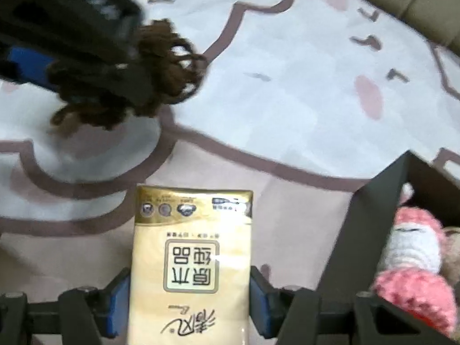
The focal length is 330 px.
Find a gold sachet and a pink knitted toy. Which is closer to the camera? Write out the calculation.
Gold sachet: at (193, 236), depth ≈ 12.0 cm
Pink knitted toy: at (417, 240), depth ≈ 16.1 cm
Depths: 12.0 < 16.1
Answer: gold sachet
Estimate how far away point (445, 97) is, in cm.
28.5
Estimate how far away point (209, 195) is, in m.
0.124
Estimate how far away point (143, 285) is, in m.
0.116
